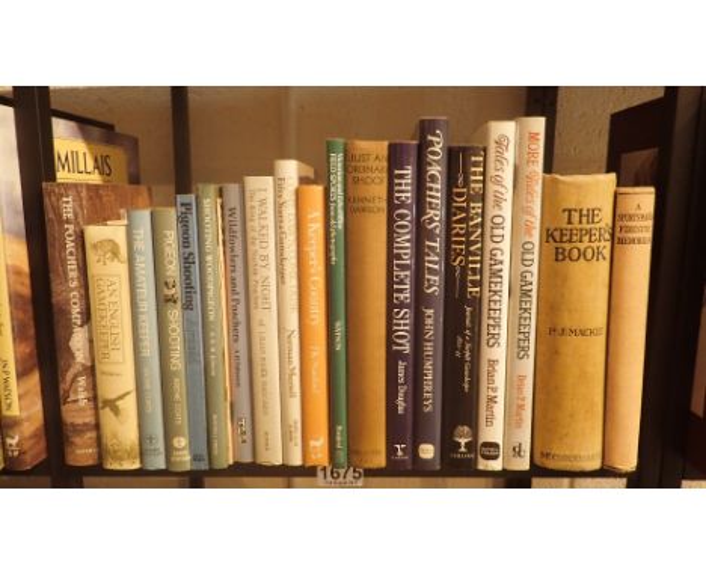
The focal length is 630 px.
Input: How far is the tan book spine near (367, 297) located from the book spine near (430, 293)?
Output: 44 millimeters
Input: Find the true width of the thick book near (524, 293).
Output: 17 millimeters
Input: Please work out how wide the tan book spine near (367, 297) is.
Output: 25 millimeters
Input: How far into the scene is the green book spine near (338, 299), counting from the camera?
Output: 438 millimeters
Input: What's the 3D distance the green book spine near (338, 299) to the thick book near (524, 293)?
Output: 127 millimeters
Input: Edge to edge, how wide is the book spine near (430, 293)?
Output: 17 millimeters
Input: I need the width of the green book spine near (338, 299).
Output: 10 millimeters
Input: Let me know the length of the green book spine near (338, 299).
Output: 224 millimeters
